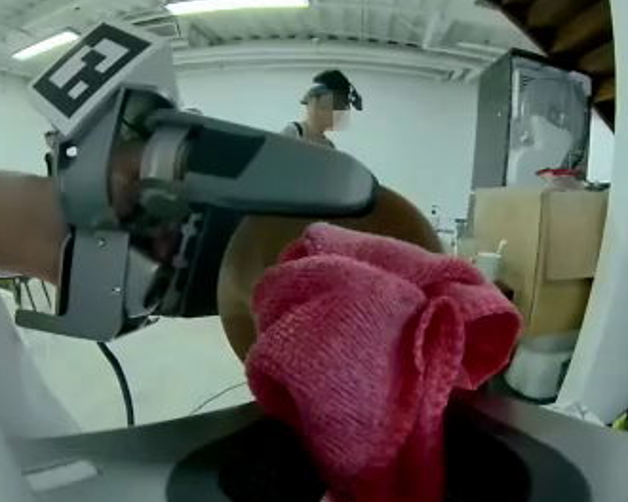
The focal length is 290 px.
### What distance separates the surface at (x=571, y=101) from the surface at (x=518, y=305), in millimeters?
1356

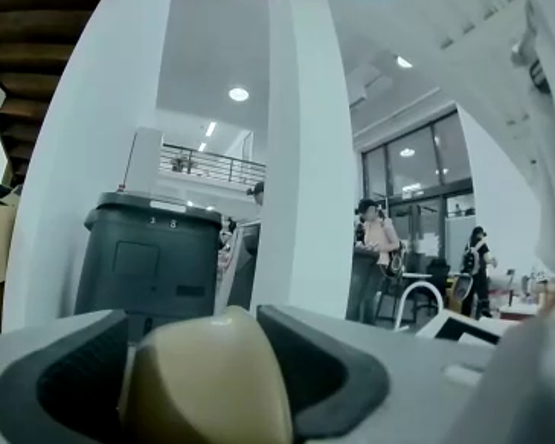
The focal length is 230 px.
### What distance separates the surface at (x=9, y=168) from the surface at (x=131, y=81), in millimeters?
2067

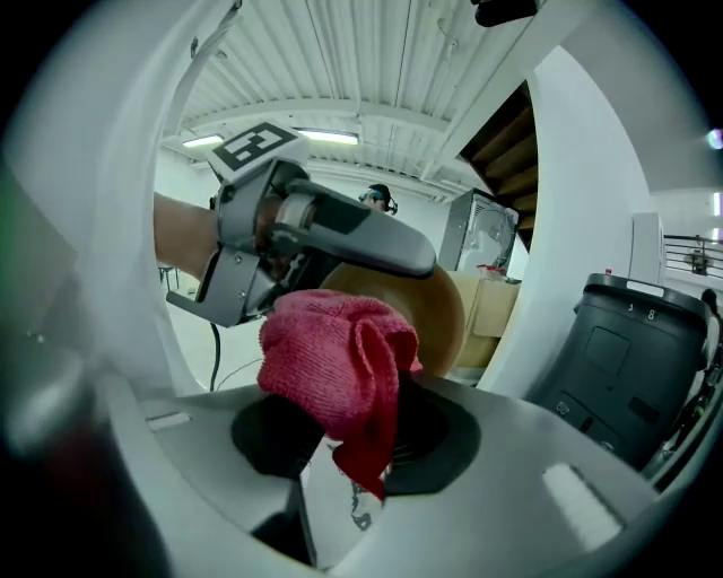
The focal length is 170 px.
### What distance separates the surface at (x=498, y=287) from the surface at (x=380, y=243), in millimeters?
848

